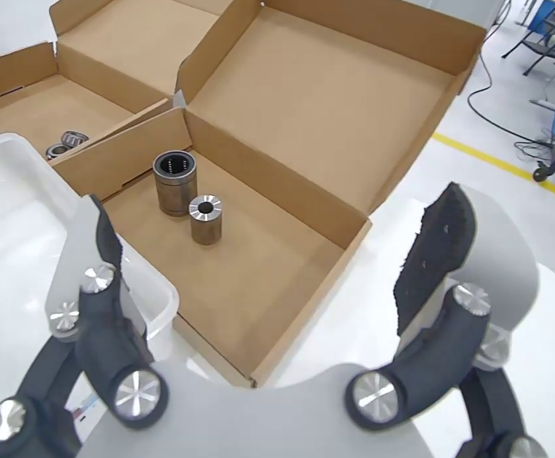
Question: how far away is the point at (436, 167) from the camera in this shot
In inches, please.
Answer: I'd say 62.2 inches.

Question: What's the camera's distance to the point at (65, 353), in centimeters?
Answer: 7.9 centimeters from the camera.

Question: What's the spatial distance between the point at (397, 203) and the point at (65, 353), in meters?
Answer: About 0.455 meters.

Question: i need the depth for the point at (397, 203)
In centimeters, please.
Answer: About 46.8 centimeters from the camera.

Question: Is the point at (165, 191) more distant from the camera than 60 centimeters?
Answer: no

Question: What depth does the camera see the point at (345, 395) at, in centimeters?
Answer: About 6.3 centimeters.

